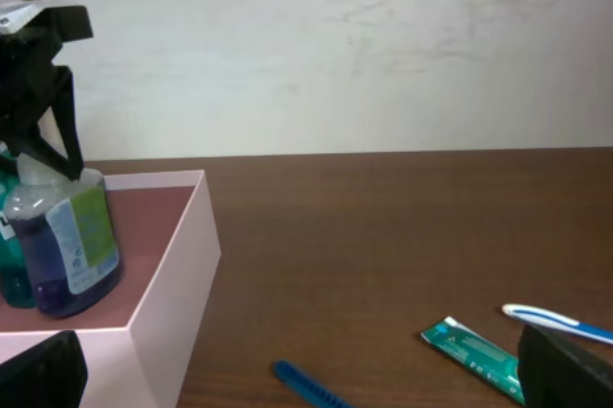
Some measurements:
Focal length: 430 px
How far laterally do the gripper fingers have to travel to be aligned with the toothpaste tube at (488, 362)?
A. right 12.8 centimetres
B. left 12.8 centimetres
A. right 12.8 centimetres
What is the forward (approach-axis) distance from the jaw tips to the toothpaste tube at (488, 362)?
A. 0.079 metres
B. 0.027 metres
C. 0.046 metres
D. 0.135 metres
D. 0.135 metres
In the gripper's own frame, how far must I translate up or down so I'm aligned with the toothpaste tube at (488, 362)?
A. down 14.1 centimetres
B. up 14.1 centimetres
A. down 14.1 centimetres
